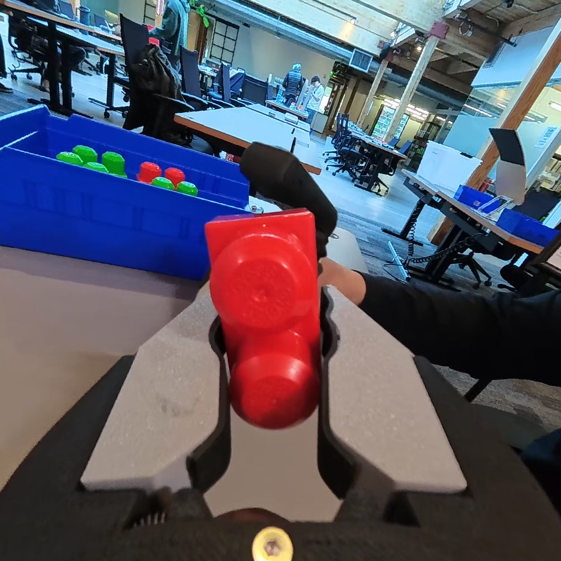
<question>Give me the depth of the spot at pixel (274,278). Use millimeters.</question>
<answer>83 mm</answer>
<question>Along the viewing direction, how far away is the spot at pixel (337,452)? Use millimeters.</question>
<answer>66 mm</answer>
<question>Where along the depth axis is the spot at pixel (343,401), counting from the camera? Use millimeters.</question>
<answer>76 mm</answer>
<question>Please tell me the depth of the spot at pixel (180,403) as seen from the camera. Use millimeters.</question>
<answer>75 mm</answer>
<question>Does the spot at pixel (21,252) lie farther from the camera than the spot at pixel (461,497)?</question>
<answer>yes</answer>
<question>Tell me the distance from the viewpoint to the spot at pixel (81,452). Use millimeters.</question>
<answer>63 mm</answer>
